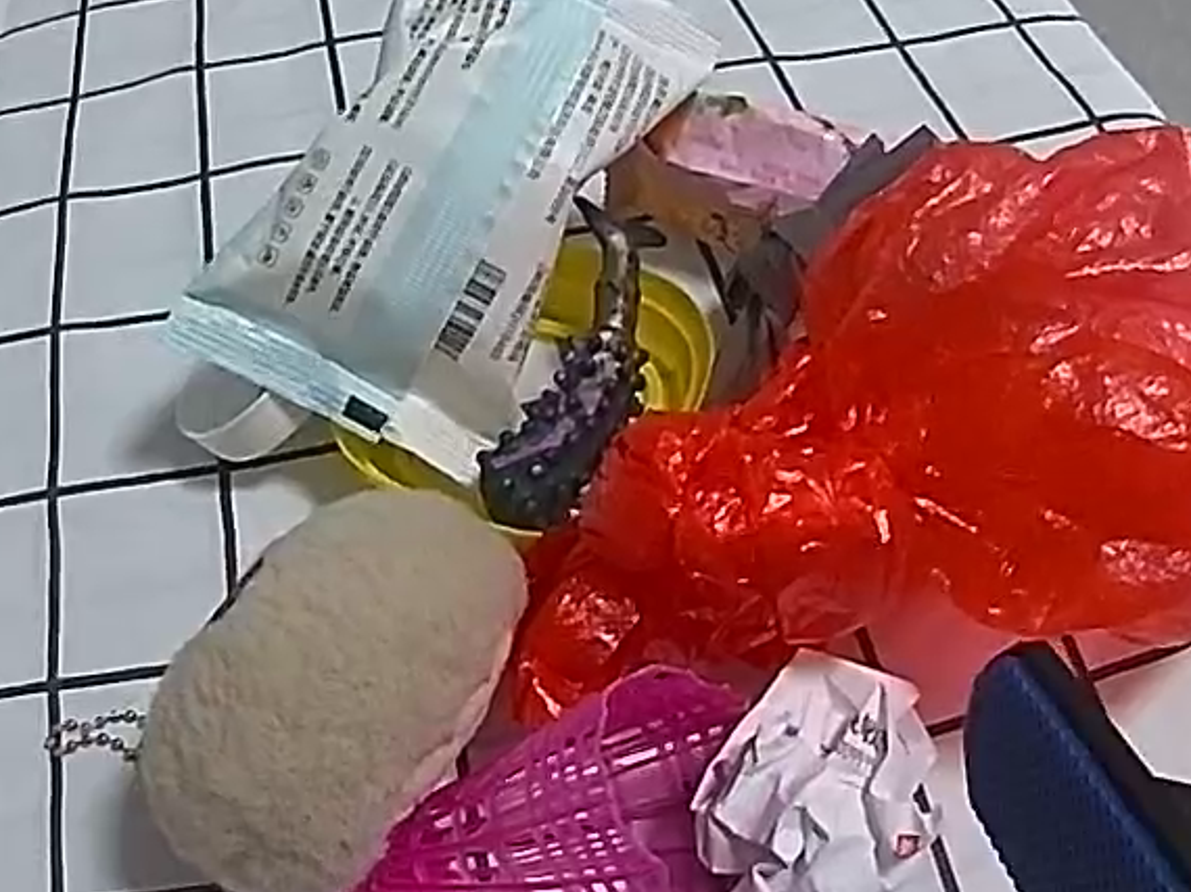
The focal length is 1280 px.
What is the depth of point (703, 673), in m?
0.201
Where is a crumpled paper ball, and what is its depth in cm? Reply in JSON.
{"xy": [822, 805], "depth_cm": 17.4}
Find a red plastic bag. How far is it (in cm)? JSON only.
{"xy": [999, 414], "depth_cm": 18.6}
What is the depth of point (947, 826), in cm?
19.8
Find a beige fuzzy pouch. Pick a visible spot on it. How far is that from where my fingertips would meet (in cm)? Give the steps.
Where the fingertips would meet: pixel (452, 624), depth ≈ 13.1 cm
Beige fuzzy pouch: pixel (331, 732), depth ≈ 17.3 cm
Forward = object depth − fingertip depth = 17.3 − 13.1 = 4.2 cm
Right of the fingertips ≈ -1.7 cm
Down from the fingertips ≈ 2.8 cm
Distance = √(forward² + right² + down²) = √(4.2² + (-1.7)² + 2.8²) = 5.3 cm
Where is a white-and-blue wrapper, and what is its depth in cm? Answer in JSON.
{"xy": [435, 184], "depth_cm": 23.9}
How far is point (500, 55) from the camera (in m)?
0.243
